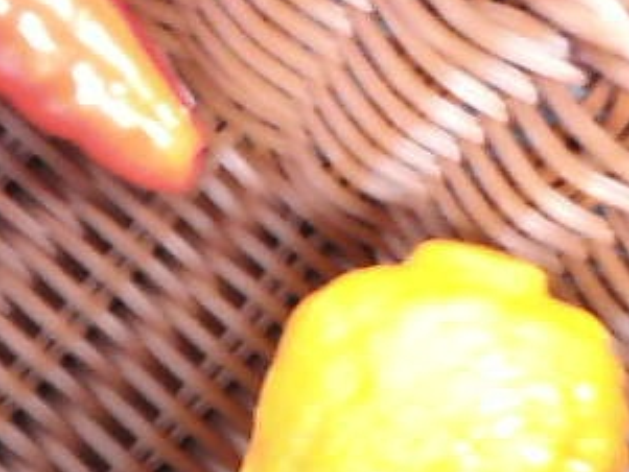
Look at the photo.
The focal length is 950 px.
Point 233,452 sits 0.143 metres from the camera.
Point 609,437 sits 0.100 metres from the camera.
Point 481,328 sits 0.100 metres from the camera.
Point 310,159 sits 0.143 metres from the camera.
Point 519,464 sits 0.095 metres from the camera.
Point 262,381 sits 0.144 metres from the camera.
